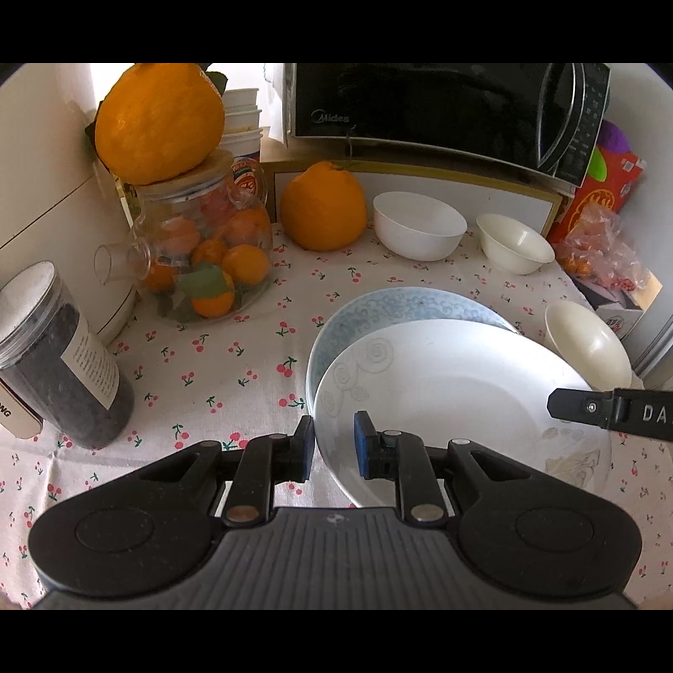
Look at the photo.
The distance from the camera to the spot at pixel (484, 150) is 29.2 centimeters.
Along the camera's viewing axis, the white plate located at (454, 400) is 19.2 centimeters out.
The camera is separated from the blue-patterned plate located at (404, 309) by 23.7 centimeters.
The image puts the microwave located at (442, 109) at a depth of 25.3 centimeters.
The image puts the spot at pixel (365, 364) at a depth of 19.0 centimeters.
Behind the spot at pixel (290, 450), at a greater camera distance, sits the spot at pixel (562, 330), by 14.8 centimeters.
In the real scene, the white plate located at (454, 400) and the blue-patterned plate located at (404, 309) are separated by 8.1 centimeters, point to point.
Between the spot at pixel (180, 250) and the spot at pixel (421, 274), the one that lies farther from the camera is the spot at pixel (421, 274).
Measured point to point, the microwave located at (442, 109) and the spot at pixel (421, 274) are 19.5 centimeters apart.
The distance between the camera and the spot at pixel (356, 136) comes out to 27.2 centimeters.
